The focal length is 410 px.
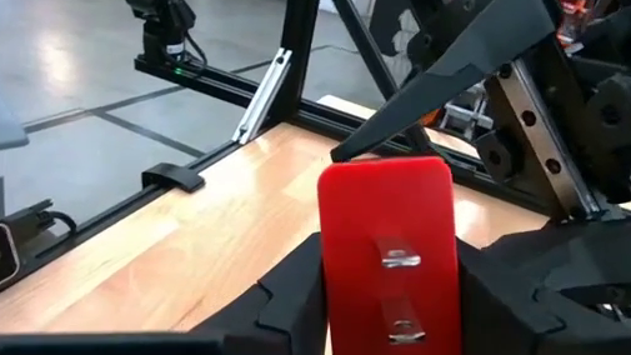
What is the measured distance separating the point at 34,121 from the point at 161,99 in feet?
2.432

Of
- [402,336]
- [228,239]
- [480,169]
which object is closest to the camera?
[402,336]

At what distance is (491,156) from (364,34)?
15.46 inches

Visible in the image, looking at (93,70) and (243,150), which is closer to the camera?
(243,150)

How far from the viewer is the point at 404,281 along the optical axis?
0.085 m

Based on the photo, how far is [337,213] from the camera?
8.7 cm

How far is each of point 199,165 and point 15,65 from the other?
2.967 meters

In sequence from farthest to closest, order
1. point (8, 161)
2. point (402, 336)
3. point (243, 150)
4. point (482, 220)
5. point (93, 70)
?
point (93, 70) → point (8, 161) → point (243, 150) → point (482, 220) → point (402, 336)

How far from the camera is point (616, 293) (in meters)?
0.119

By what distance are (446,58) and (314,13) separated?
1.472 ft

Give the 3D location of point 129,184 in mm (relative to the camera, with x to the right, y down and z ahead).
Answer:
(-816, 31, 1823)

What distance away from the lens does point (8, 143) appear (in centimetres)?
57.6

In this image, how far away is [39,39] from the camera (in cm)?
321.7

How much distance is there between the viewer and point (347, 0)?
1.677 feet

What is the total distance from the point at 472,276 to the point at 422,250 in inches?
0.47

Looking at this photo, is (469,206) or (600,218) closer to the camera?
(600,218)

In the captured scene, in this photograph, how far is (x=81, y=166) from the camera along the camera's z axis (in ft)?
6.186

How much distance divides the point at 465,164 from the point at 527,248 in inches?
17.33

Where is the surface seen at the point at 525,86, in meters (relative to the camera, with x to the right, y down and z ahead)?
(0.080, -0.034, 0.147)

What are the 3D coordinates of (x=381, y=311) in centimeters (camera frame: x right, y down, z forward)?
(1.4, 2.9, 8.5)

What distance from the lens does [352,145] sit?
4.93 inches

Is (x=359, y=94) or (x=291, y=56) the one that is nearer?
(x=291, y=56)

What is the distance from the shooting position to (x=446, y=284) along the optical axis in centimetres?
8.5
